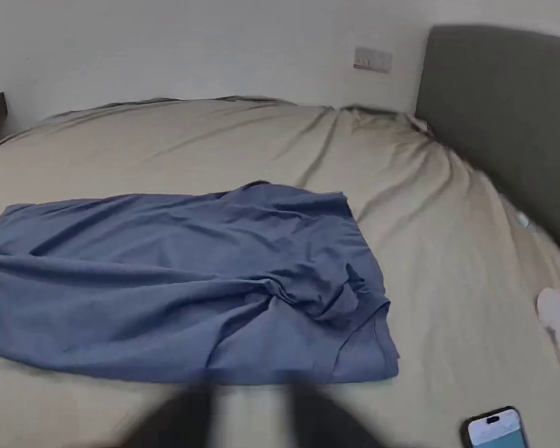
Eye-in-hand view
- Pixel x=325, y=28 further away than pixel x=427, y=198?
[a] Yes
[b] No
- a
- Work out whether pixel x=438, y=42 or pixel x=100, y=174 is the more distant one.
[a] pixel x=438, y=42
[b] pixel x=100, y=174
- a
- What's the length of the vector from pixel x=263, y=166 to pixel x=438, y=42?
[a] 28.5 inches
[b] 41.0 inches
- b
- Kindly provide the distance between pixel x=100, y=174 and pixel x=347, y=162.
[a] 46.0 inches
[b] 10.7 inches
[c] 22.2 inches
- c
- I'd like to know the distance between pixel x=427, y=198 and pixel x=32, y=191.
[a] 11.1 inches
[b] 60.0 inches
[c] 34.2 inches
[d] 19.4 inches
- c
